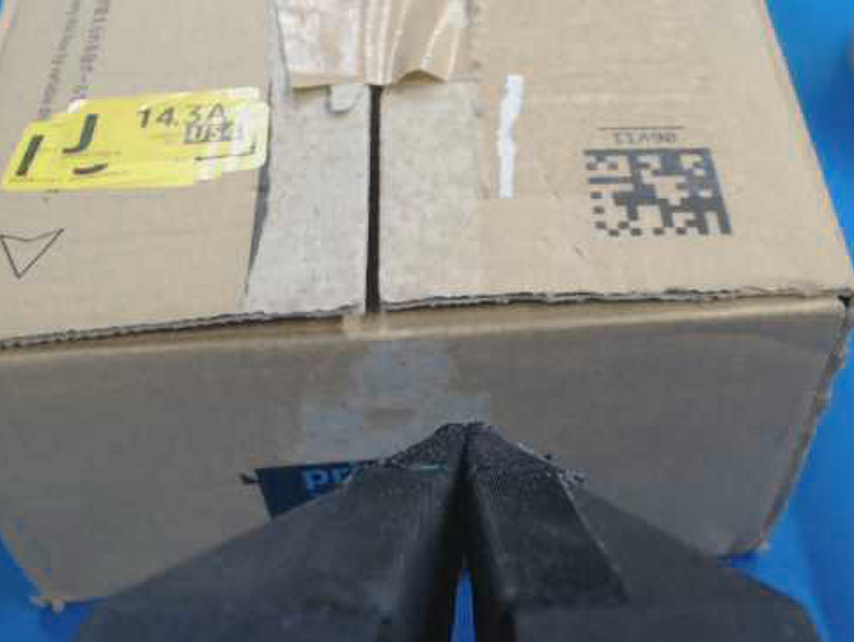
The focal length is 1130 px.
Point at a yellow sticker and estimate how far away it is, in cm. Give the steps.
Pixel: (186, 137)
Edges: (15, 152), (268, 132)
Size in pixels = √((268 - 15)² + (152 - 132)²) = 254 px
True size ≈ 6.1 cm
Depth = focal length × true size / size in pixels = 1130 × 6.1 / 254 = 27.1 cm
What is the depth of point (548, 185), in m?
0.261
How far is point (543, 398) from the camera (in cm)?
25.5
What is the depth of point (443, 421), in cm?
25.8
